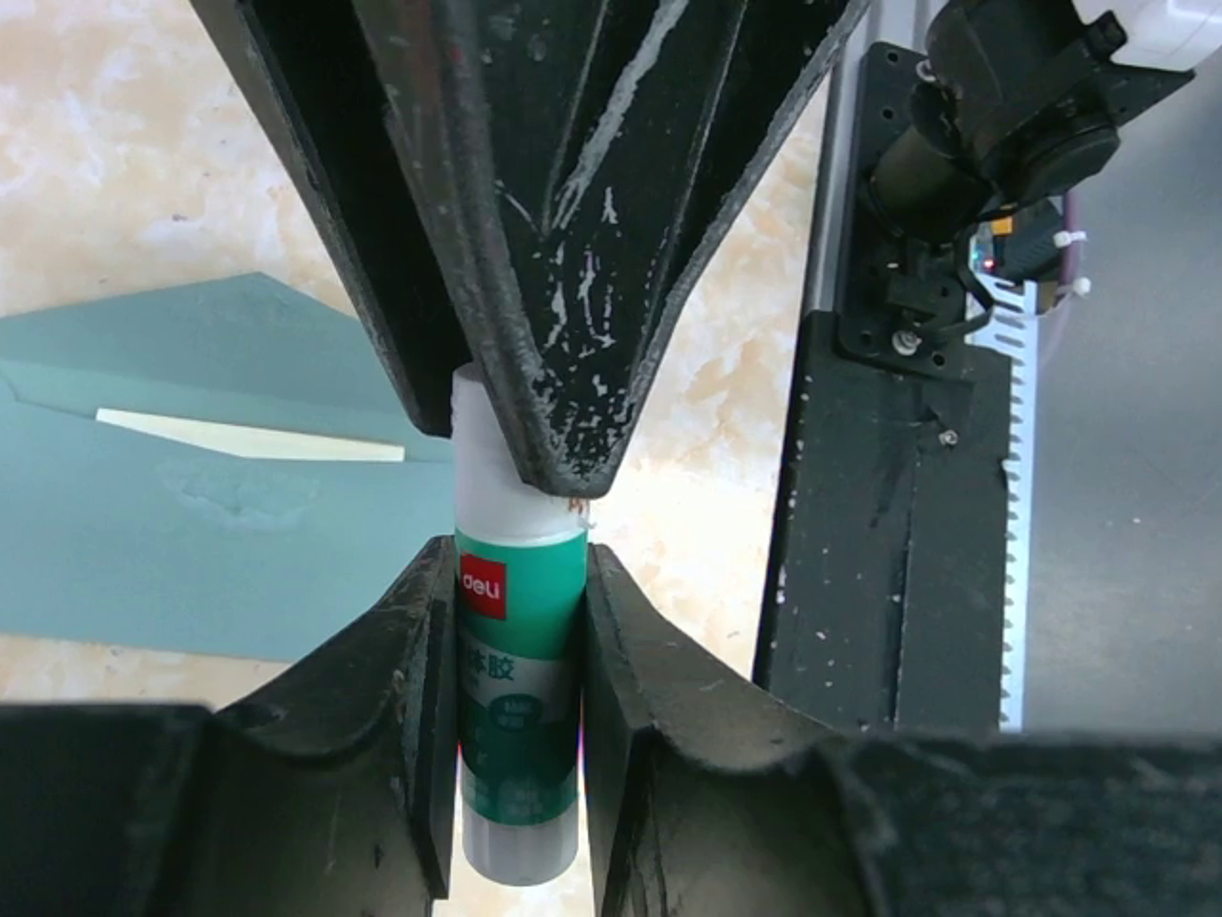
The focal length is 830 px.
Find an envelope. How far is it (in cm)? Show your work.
Position in the image: (136, 539)
Opposite edges: (176, 651), (215, 282)
Apparent span = sqrt((215 - 176)^2 + (651 - 282)^2) = 371 px
Physical span ≈ 16.0 cm
Distance = focal length * physical span / apparent span = 830 * 16.0 / 371 = 35.8 cm
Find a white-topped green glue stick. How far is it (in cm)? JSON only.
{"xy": [518, 526], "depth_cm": 11.1}
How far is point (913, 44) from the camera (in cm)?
48.4
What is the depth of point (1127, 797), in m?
0.03
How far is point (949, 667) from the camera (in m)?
0.38
